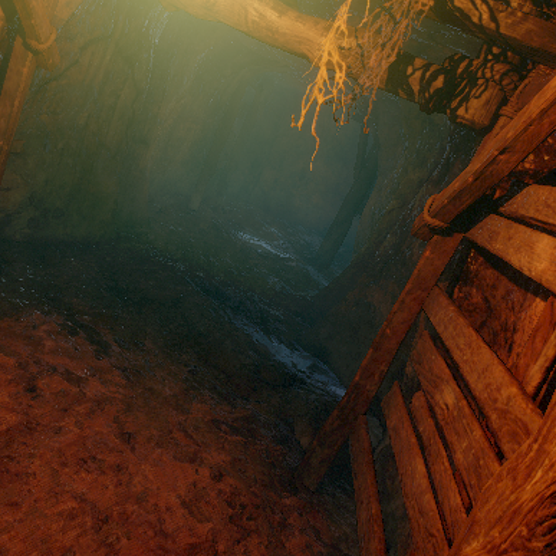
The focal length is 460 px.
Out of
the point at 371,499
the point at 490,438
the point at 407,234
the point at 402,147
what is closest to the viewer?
the point at 490,438

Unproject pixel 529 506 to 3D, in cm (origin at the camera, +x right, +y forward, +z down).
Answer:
(76, 159, 70)

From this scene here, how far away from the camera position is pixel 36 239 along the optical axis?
6747mm

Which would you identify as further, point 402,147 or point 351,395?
point 402,147

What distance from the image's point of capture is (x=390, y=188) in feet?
32.4

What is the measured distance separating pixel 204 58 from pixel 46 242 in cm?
583

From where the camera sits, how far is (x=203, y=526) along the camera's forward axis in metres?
3.68

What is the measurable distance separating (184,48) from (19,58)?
5.44m

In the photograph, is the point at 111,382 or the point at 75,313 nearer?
the point at 111,382

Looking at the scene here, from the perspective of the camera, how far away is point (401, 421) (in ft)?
11.5

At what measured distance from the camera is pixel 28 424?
12.1 feet

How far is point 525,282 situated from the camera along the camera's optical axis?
352 cm

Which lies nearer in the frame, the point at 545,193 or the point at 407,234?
the point at 545,193

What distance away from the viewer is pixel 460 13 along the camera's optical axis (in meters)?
3.14

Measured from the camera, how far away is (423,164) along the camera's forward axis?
8458 millimetres

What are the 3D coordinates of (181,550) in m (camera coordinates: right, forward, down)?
(-0.72, 3.45, 1.98)

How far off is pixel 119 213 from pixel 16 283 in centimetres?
378

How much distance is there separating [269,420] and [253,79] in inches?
415

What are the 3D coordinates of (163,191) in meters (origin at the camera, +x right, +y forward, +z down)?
(-3.49, 13.33, -2.61)

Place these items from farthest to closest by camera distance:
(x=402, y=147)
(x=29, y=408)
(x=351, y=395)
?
(x=402, y=147) > (x=351, y=395) > (x=29, y=408)

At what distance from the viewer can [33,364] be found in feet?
13.9

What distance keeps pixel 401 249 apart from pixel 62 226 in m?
5.38

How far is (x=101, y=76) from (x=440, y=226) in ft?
17.2
